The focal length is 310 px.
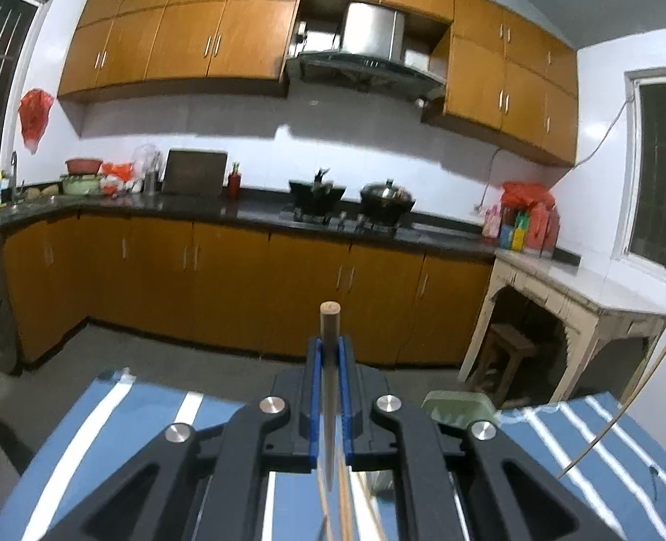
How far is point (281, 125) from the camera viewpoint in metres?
1.754

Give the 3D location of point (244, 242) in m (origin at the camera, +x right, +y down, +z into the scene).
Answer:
(-0.411, -0.130, 1.384)

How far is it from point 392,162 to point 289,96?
790 mm

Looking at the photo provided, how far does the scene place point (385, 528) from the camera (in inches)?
10.69

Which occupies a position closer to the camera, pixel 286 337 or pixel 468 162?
pixel 286 337

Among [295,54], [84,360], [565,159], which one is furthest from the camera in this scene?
[565,159]

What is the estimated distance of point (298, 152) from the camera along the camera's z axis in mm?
1811

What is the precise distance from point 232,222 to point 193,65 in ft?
3.106

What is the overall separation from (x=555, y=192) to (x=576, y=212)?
28.5 centimetres

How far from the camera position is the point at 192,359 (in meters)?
1.459

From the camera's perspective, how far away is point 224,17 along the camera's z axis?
118.7 cm

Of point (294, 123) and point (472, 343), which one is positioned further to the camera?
point (294, 123)

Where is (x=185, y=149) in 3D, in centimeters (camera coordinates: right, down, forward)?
(-95.4, -78.5, 170.9)

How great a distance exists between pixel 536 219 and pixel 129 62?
107.63 inches

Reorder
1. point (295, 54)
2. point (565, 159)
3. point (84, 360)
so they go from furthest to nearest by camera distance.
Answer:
point (565, 159)
point (295, 54)
point (84, 360)

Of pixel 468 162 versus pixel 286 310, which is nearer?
pixel 286 310

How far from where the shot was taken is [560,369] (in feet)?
4.199

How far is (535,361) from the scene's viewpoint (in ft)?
4.341

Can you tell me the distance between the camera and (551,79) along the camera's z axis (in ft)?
4.551

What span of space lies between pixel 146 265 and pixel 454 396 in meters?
1.530

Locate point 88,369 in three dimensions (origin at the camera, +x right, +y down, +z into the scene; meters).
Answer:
(-1.217, 0.494, 1.107)

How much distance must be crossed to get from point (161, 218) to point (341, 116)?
1227 millimetres

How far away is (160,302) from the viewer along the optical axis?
1443 mm
